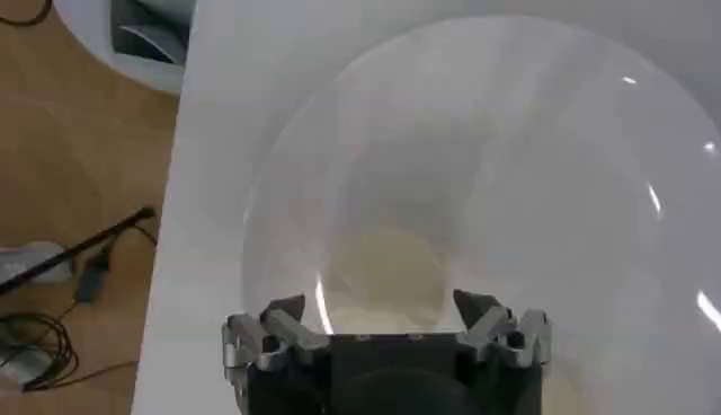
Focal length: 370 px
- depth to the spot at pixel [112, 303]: 1103 mm
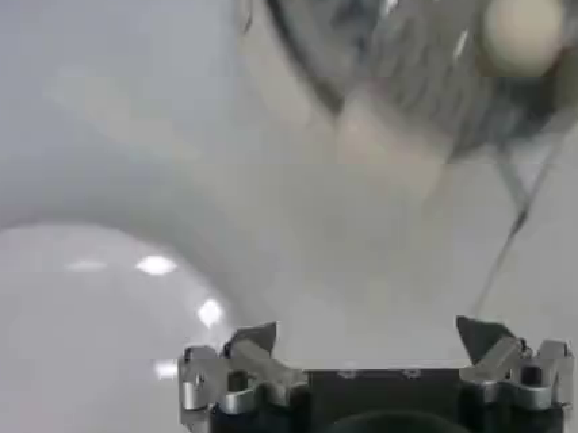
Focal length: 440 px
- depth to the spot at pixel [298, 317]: 481 mm
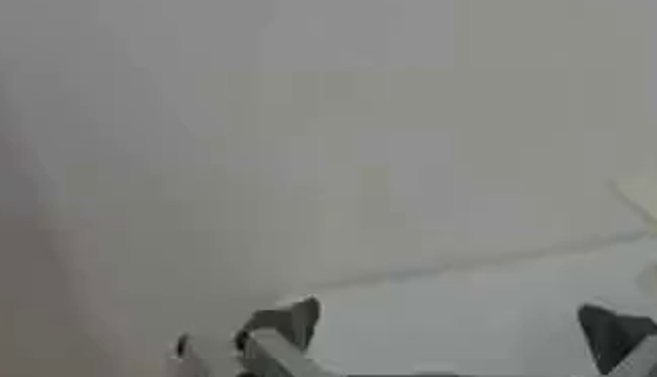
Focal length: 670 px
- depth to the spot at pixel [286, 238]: 728 mm
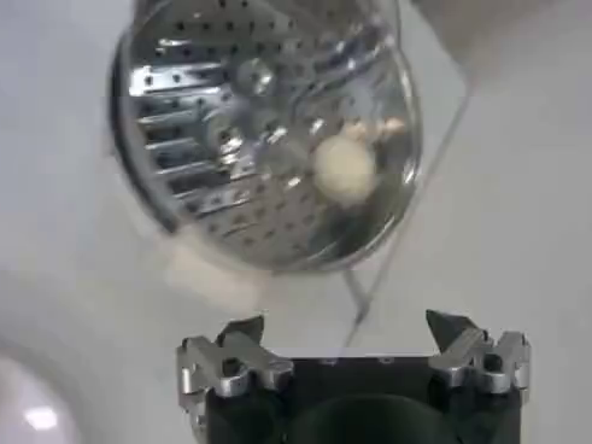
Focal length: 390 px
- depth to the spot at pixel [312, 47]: 446 mm
